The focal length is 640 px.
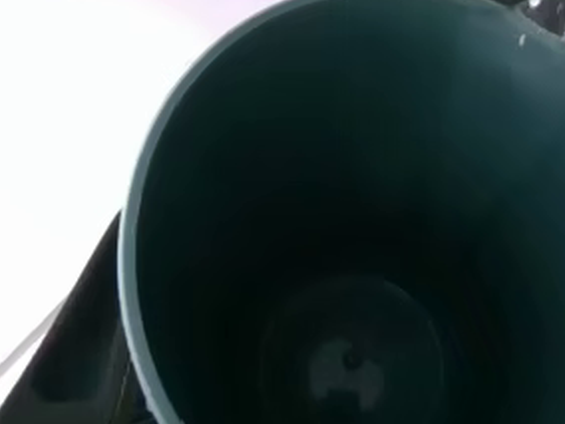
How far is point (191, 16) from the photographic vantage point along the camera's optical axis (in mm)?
384

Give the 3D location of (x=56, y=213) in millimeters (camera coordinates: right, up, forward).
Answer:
(-144, -1, 418)

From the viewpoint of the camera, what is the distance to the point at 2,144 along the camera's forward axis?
0.385m

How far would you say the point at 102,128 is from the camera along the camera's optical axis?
1.312 feet

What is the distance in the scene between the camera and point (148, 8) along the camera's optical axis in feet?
1.220

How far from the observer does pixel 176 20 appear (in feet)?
1.253

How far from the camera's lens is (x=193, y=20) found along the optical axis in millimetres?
386

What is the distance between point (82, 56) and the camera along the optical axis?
0.375 m

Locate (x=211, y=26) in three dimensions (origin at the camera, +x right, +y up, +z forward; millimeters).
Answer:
(-42, 111, 392)

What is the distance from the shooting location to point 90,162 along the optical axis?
408 millimetres

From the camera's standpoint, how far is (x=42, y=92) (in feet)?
1.240
